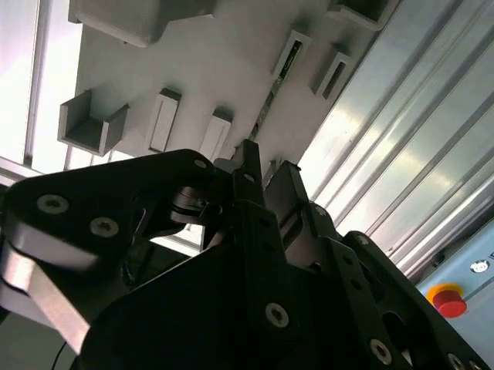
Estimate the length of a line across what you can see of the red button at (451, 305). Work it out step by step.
Physical size ≈ 2.9 cm
Edges: (440, 292), (459, 315)
Size in the image = √((459 − 440)² + (315 − 292)²) = 30 px
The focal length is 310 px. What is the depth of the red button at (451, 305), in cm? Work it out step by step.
Distance = focal length × physical size ÷ size in the image = 310 × 2.9 ÷ 30 = 30.0 cm
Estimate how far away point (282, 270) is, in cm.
7.9
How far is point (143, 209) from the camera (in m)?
0.093
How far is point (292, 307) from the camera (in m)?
0.069
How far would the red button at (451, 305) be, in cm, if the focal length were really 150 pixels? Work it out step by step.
Distance = focal length × physical size ÷ size in the image = 150 × 2.9 ÷ 30 = 14.5 cm
